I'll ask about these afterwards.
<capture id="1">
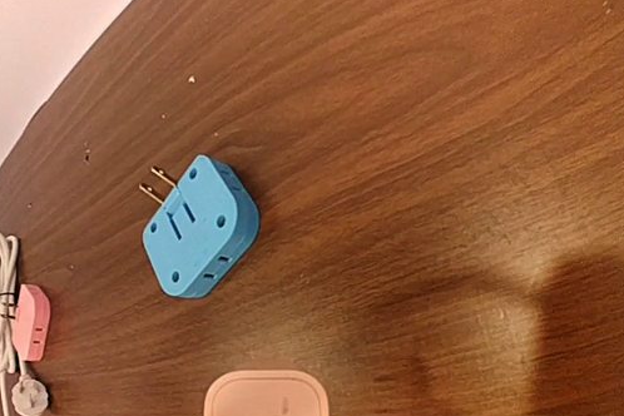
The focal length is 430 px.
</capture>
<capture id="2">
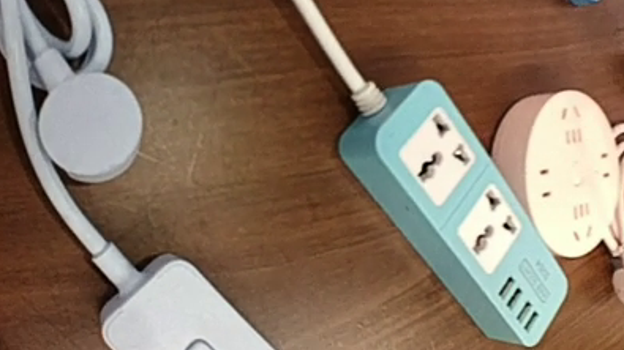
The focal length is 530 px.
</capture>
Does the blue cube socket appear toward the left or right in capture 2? Right
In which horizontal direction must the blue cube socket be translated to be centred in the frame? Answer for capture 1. Right
